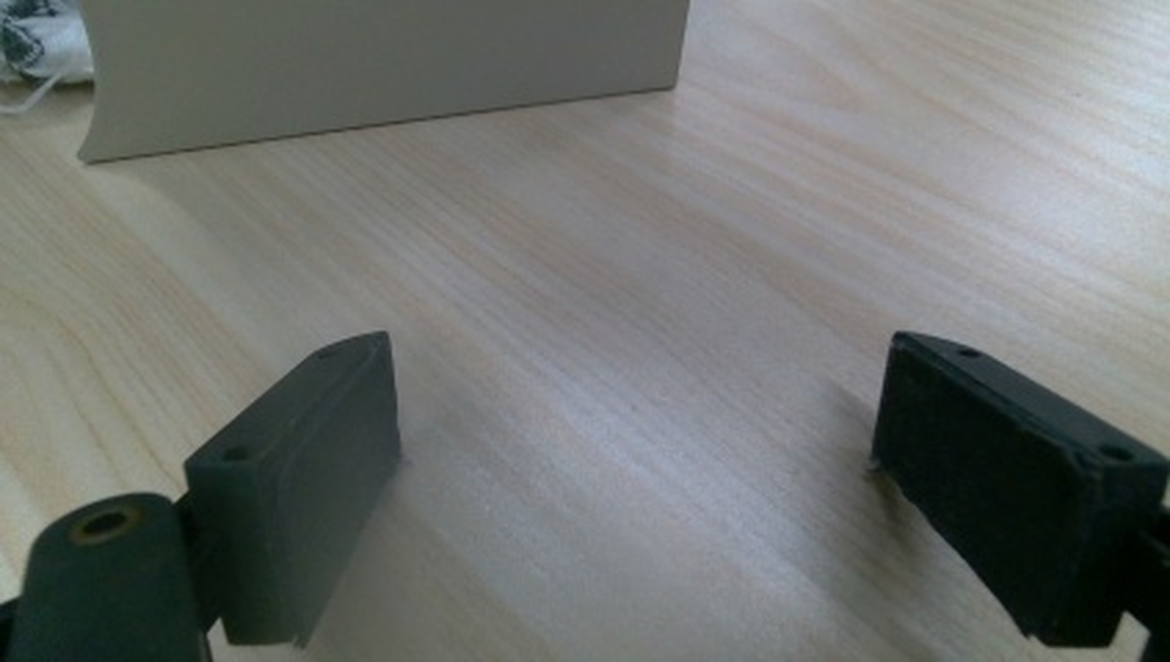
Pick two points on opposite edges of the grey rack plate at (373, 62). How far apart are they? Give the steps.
True span ≈ 12.9 cm
Opposite edges: (97, 81), (674, 81)
Apparent span = 674 − 97 = 577 px
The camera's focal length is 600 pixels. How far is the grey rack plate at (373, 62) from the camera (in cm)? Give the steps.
Depth = focal length × true span / apparent span = 600 × 12.9 / 577 = 13.4 cm
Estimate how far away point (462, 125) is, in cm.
14.8
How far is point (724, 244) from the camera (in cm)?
13.2
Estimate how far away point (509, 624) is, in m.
0.09
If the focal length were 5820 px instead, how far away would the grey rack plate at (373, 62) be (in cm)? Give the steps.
Depth = focal length × true span / apparent span = 5820 × 12.9 / 577 = 130.1 cm
